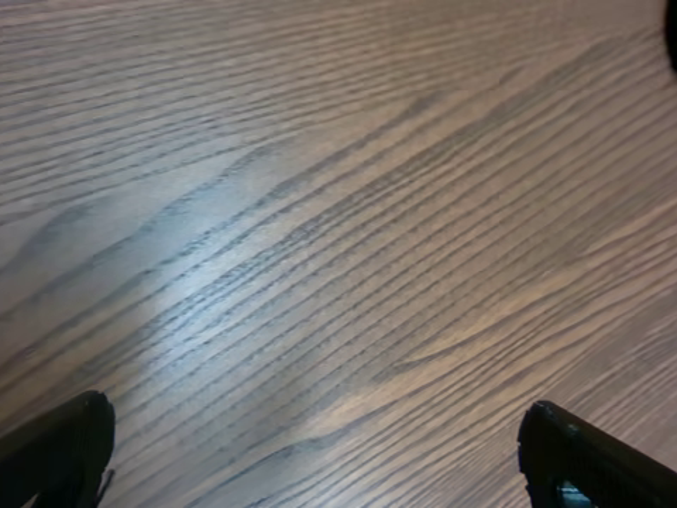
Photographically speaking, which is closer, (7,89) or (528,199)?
(7,89)

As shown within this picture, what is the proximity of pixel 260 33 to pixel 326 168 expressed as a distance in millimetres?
71

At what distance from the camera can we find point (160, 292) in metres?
0.182

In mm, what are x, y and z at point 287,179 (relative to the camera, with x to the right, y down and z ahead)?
(-24, -34, 211)

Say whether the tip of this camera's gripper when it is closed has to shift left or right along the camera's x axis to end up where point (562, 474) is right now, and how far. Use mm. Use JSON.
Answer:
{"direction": "right", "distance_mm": 44}

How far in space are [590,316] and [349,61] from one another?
0.673 feet

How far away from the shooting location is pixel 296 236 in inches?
8.26

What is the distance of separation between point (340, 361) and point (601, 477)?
0.146 m

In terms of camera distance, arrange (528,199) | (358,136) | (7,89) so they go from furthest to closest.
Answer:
1. (528,199)
2. (358,136)
3. (7,89)

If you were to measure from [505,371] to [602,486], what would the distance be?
187mm

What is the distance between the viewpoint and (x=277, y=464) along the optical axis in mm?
193

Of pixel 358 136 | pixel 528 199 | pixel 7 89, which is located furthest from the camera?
pixel 528 199

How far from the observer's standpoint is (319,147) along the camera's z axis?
0.724ft

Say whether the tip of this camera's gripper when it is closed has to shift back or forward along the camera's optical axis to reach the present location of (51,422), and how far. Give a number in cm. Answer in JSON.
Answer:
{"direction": "back", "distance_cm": 2.1}

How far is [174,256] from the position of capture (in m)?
0.187

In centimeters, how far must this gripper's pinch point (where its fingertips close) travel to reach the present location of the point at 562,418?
4.7

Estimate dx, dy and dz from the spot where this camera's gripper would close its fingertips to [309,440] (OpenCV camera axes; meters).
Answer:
(-0.008, 0.048, 0.105)

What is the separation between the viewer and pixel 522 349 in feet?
0.839

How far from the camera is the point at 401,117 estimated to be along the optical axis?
0.243 metres

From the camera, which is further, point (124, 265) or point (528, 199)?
point (528, 199)

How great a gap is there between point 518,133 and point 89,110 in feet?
0.750

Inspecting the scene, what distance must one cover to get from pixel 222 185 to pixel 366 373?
0.354ft

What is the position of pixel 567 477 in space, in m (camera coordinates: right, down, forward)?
(0.040, 0.039, 0.081)

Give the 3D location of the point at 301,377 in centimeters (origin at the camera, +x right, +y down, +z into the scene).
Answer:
(-1.7, 5.5, 20.2)

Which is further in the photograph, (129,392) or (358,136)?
(358,136)

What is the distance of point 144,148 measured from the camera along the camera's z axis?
0.187m

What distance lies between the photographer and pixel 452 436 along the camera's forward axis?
230 millimetres
